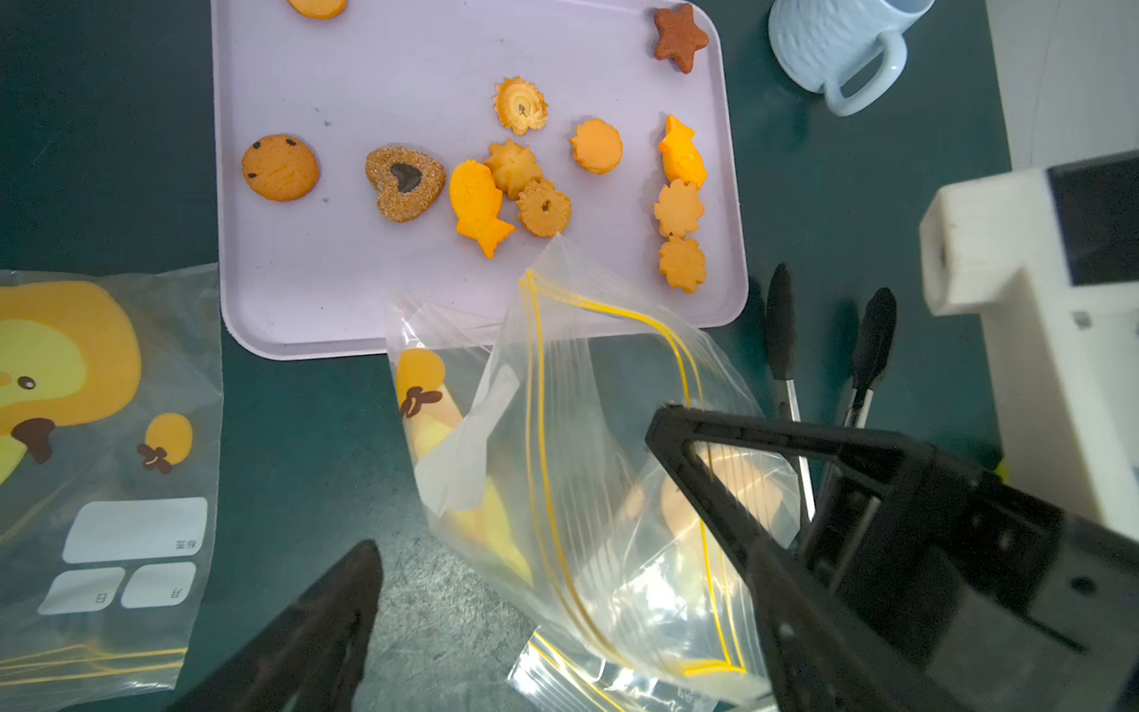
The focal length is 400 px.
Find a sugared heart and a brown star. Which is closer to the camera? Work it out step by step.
Sugared heart: pixel (404, 183), depth ≈ 27.6 cm
Brown star: pixel (680, 37), depth ≈ 33.6 cm
Compare the depths: 27.6 < 33.6
Closer to the camera: sugared heart
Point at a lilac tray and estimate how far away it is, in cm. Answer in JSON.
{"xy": [369, 92], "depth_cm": 28.1}
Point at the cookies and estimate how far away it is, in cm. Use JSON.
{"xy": [511, 166], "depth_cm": 29.2}
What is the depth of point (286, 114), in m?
0.266
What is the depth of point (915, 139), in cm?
42.1
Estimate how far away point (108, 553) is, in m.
0.219
